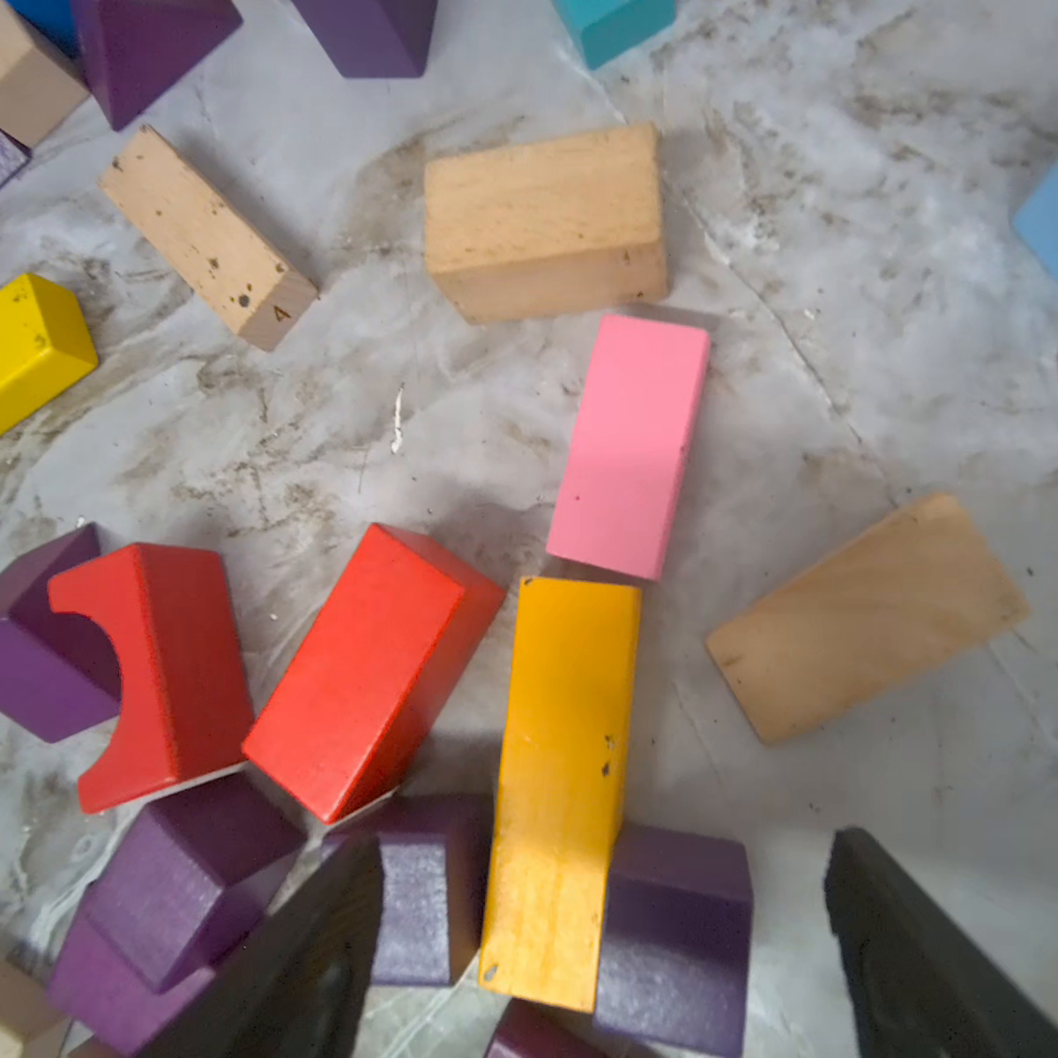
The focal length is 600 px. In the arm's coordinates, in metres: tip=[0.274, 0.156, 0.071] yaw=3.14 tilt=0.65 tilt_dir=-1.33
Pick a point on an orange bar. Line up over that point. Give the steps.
Orange bar: pixel (567, 778)
Going straight down, the gripper lands at: (652, 778)
Offset right in the picture ~ -0.019 m
Offset up in the picture ~ 0.002 m
Picture right, in the arm's axes = (cos(yaw), sin(yaw)) = (cos(3.14), sin(3.14)) = (-1.000, 0.002)
Picture up, in the arm's axes = (-sin(yaw), cos(yaw)) = (-0.002, -1.000)
Move = offset right * picture right + offset up * picture up = -0.019 * (-1.000, 0.002) + 0.002 * (-0.002, -1.000) = (0.019, -0.002) m
Goal = tip + move = (0.274, 0.156) + (0.019, -0.002) = (0.293, 0.154) m
Length of the move = sqrt(0.019**2 + (-0.002)**2) = 0.019 m
Lined up before the move (within 0.02 m)? 0.019 < 0.02, so yes
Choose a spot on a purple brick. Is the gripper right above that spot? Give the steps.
Purple brick: pixel (675, 916)
Going straight down, the gripper lands at: (652, 778)
Offset right in the picture ~ 0.007 m
Offset up in the picture ~ -0.019 m
Picture right, in the arm's axes = (cos(yaw), sin(yaw)) = (cos(3.14), sin(3.14)) = (-1.000, 0.002)
Picture up, in the arm's axes = (-sin(yaw), cos(yaw)) = (-0.002, -1.000)
Move = offset right * picture right + offset up * picture up = 0.007 * (-1.000, 0.002) + (-0.019) * (-0.002, -1.000) = (-0.007, 0.019) m
Goal = tip + move = (0.274, 0.156) + (-0.007, 0.019) = (0.267, 0.175) m
Length of the move = sqrt((-0.007)**2 + 0.019**2) = 0.02025 m
Lined up (within 0.02 m)? 0.02025 >= 0.02, so no
